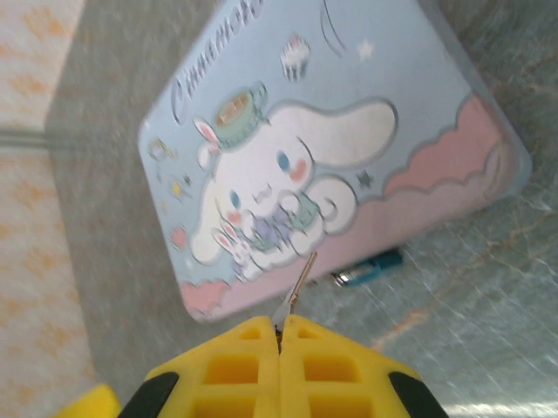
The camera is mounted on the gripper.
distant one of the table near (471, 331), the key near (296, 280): the table
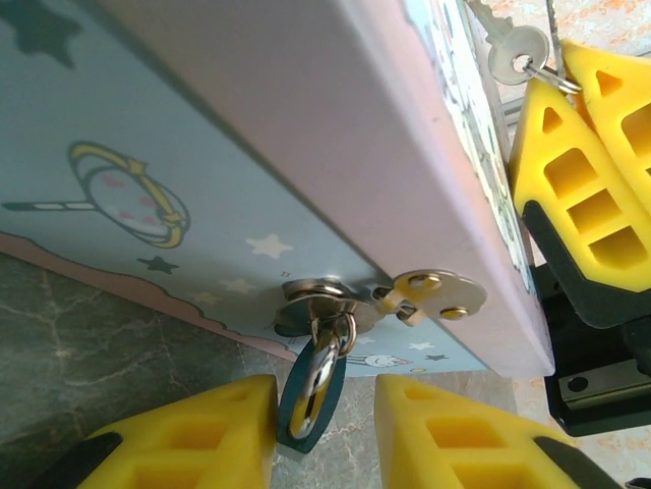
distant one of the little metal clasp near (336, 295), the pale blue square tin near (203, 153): the little metal clasp
